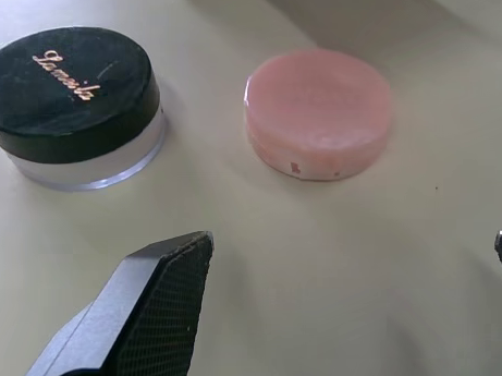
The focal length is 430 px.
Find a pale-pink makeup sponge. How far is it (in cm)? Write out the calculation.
Position in the image: (318, 104)
Edges: (246, 114), (391, 114)
Apparent size = 391 - 246 = 145 px
True size: about 5.1 cm
Distance = focal length * true size / apparent size = 430 * 5.1 / 145 = 15.1 cm
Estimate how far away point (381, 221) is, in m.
0.141
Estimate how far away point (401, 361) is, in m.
0.116
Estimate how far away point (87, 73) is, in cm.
13.6
